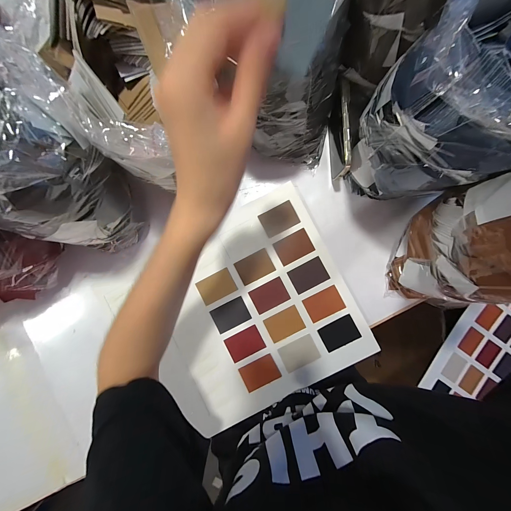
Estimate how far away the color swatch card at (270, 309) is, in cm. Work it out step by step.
Edge pixels: (160, 380), (345, 282)
Actual size ≈ 39.1 cm
Apparent size = √((345 − 160)² + (380 − 282)²) = 209 px
Focal length ≈ 230 px
Distance = focal length × actual size ÷ apparent size = 230 × 39.1 ÷ 209 = 43.0 cm
